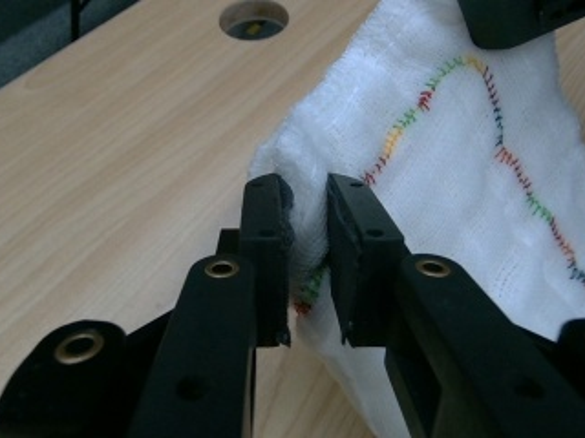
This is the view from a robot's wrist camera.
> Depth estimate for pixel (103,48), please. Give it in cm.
Approx. 26.6 cm
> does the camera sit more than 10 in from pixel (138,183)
No
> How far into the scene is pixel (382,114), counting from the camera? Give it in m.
Approx. 0.112 m
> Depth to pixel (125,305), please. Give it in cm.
Approx. 17.5 cm
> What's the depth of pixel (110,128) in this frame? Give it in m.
Approx. 0.229 m
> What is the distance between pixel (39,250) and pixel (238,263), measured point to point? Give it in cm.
Approx. 16.4 cm
